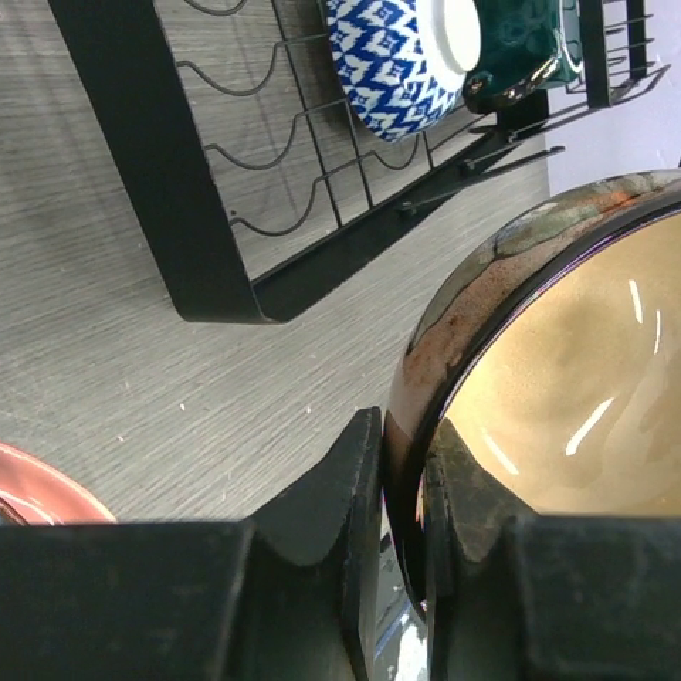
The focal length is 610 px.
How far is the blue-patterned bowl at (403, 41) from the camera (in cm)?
36.2
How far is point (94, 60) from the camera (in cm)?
21.6
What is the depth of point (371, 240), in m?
0.34
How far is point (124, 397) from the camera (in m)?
0.27
